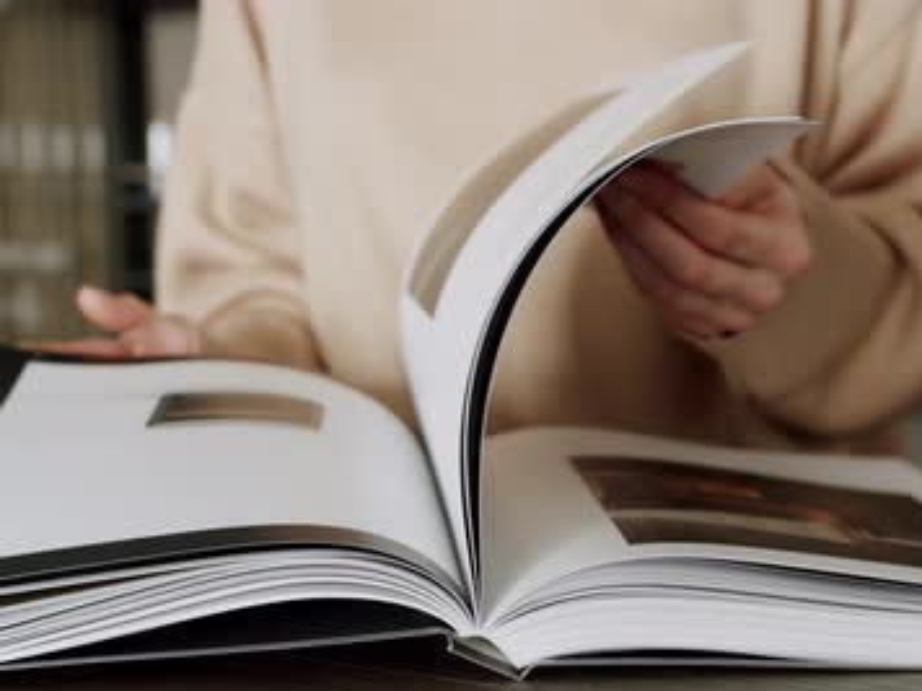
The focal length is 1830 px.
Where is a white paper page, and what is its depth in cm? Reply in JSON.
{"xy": [602, 529], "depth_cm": 67.9}
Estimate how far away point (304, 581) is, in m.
0.621
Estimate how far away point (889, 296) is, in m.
1.004
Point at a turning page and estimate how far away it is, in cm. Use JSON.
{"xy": [521, 231], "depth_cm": 63.4}
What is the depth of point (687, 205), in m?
0.766
